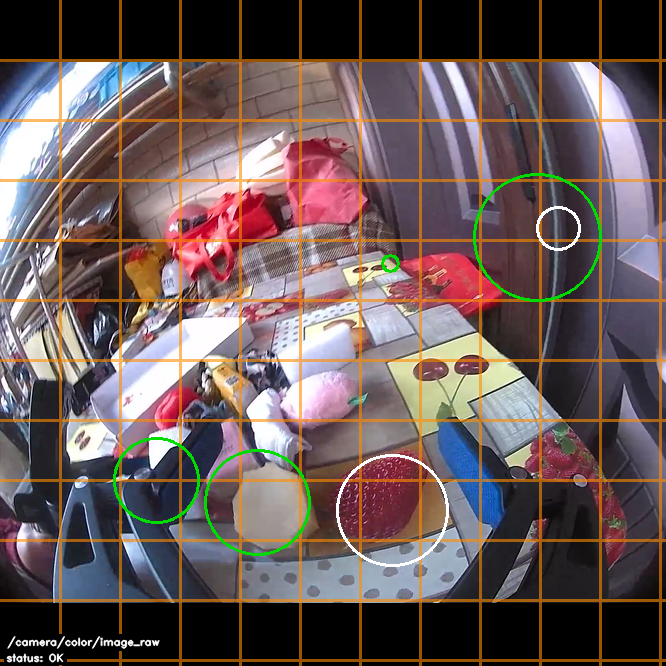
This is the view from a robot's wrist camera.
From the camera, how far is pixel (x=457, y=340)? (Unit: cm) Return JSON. {"value_cm": 29.7}
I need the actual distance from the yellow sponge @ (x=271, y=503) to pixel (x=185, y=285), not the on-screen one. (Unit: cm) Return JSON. {"value_cm": 107.5}
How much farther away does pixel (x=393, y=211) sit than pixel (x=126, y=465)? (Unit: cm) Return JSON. {"value_cm": 62.4}
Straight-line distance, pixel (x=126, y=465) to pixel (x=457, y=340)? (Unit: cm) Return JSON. {"value_cm": 40.0}
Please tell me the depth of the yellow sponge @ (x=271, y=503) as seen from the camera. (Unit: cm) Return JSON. {"value_cm": 15.2}
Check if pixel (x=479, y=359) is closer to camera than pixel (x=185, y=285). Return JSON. {"value": true}
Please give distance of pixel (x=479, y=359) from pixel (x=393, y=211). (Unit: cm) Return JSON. {"value_cm": 69.3}
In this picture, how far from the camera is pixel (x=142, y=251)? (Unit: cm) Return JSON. {"value_cm": 88.9}
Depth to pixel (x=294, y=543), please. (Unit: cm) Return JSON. {"value_cm": 13.0}
